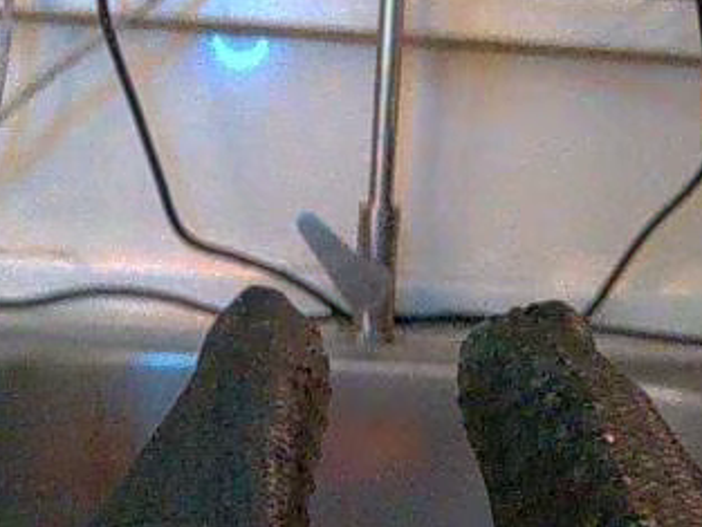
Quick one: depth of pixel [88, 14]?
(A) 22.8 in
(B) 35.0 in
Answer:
A
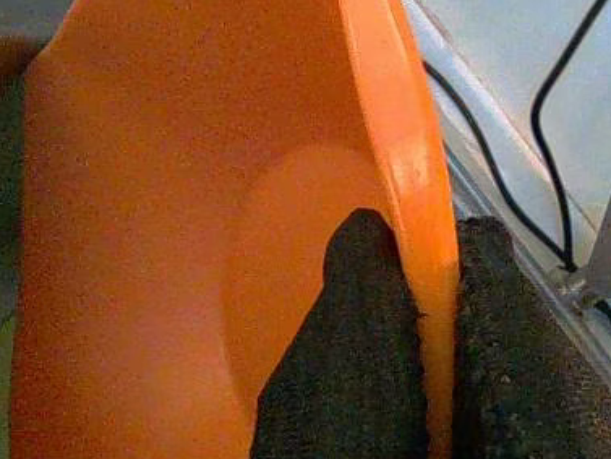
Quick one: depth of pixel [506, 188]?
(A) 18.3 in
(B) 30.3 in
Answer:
A
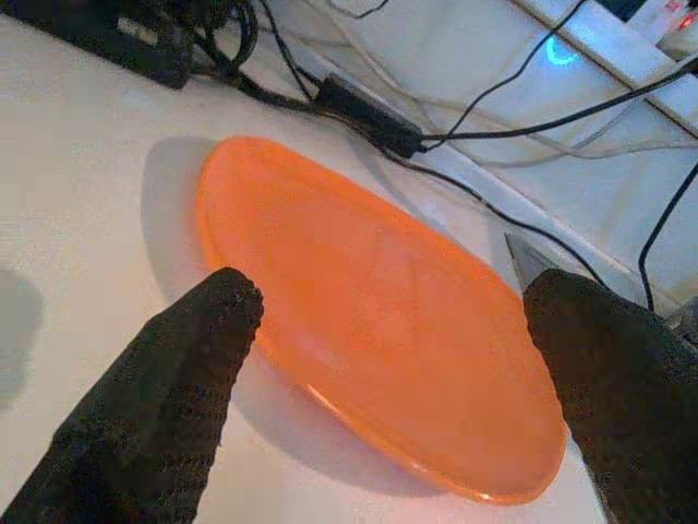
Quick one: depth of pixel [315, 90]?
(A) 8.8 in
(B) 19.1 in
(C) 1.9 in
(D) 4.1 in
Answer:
B
